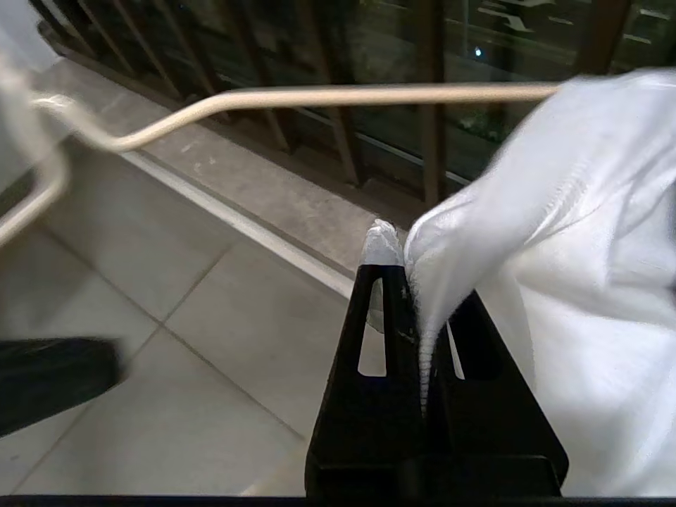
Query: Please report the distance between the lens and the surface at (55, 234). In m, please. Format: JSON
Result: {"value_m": 1.148}
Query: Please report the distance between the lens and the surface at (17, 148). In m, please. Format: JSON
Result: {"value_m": 1.181}
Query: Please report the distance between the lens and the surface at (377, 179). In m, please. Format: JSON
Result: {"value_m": 0.635}
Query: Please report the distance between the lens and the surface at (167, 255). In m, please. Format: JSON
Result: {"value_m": 1.035}
